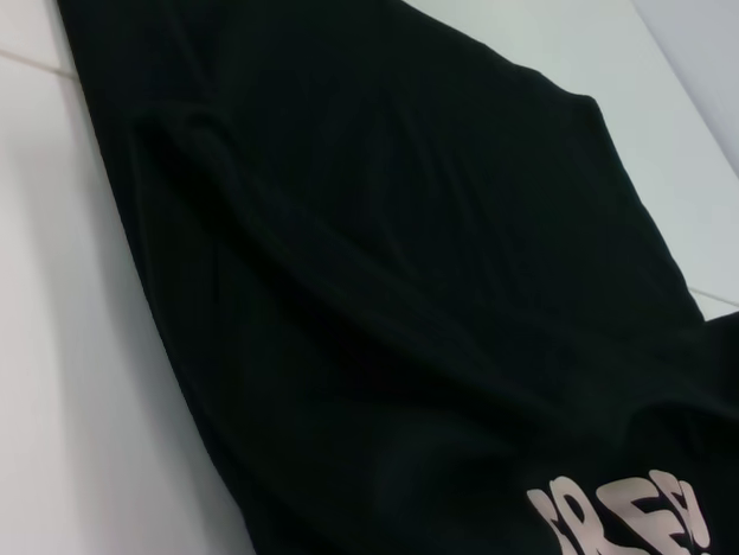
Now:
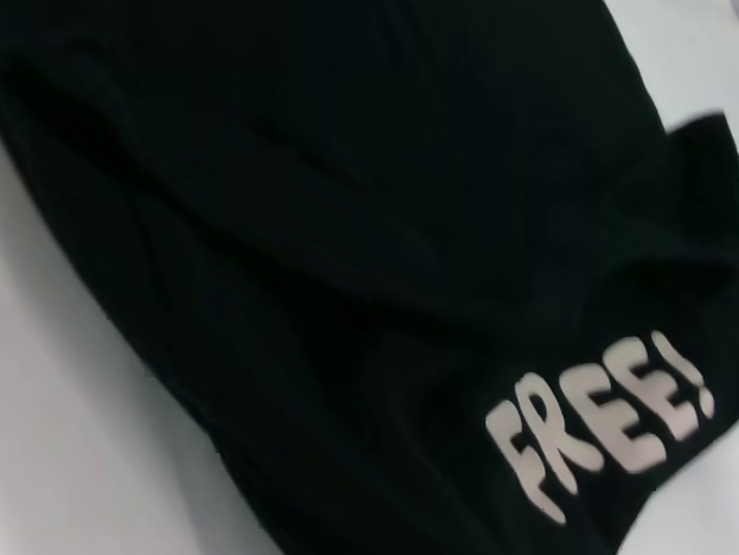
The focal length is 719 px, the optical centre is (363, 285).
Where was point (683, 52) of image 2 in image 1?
out of view
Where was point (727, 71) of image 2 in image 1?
out of view
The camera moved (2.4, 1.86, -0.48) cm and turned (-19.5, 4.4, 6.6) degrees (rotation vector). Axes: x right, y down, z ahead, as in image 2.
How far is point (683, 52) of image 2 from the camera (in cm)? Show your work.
In image 1: out of view, so can't triangulate
Depth ≈ 59.5 cm
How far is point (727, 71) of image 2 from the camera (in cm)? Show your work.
In image 1: out of view, so can't triangulate
Depth ≈ 64.6 cm
